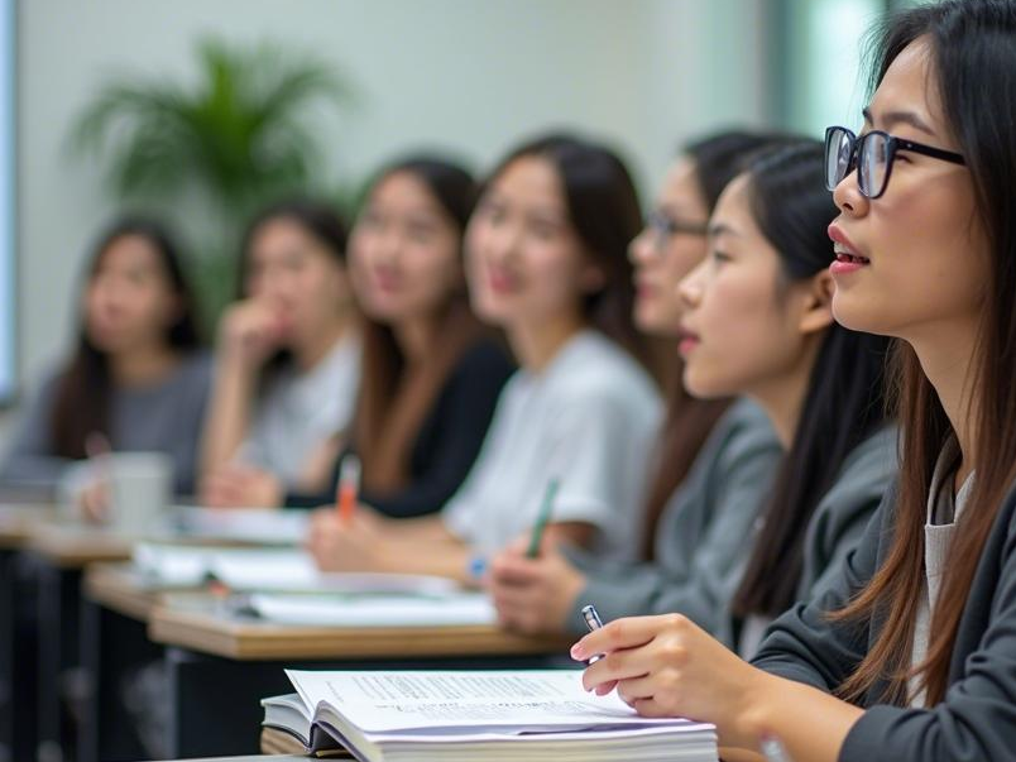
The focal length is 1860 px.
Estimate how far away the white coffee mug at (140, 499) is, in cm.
375.2
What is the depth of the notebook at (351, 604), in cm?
244.5
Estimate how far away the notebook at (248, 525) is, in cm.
369.1
